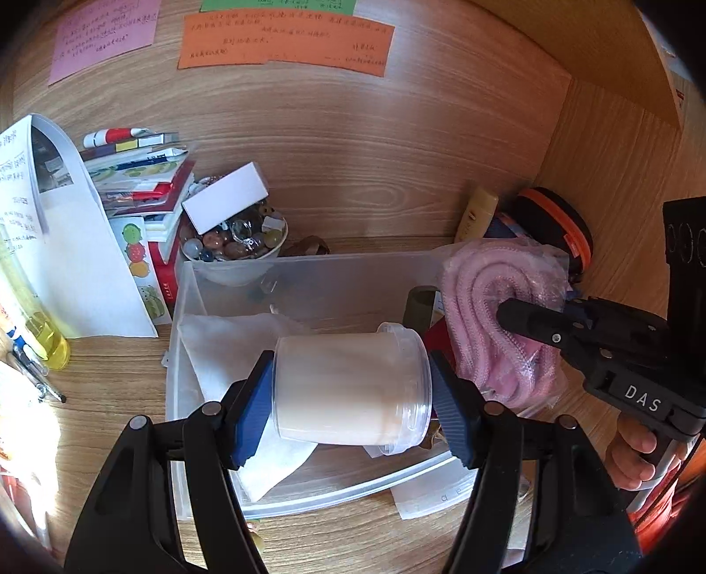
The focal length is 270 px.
What is the distance between the camera and the white cloth pouch at (220, 340)? Answer: Maybe 5.2 inches.
is the white box at (225, 203) behind the spot at pixel (396, 155) depth-wise
Write 1 for yes and 0 for no. Answer: 0
Give me the depth of the spot at pixel (214, 183). Answer: I'd say 7.4 inches.
